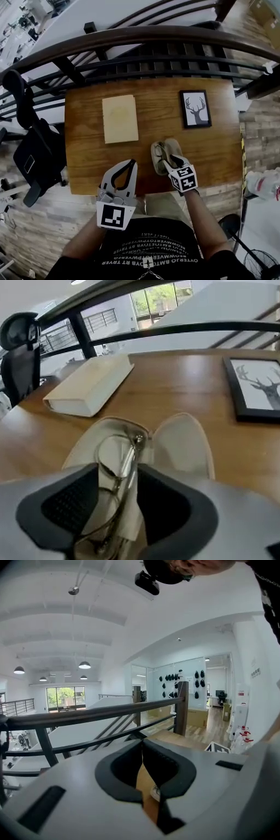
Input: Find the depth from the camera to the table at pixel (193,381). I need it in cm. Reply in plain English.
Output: Measured from the camera, the table at pixel (193,381) is 27.1 centimetres away.
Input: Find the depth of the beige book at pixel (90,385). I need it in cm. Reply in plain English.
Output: Measured from the camera, the beige book at pixel (90,385) is 25.7 centimetres away.
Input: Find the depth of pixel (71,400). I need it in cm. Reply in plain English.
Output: Measured from the camera, pixel (71,400) is 23.8 centimetres away.
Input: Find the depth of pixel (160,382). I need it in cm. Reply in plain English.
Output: Measured from the camera, pixel (160,382) is 29.2 centimetres away.
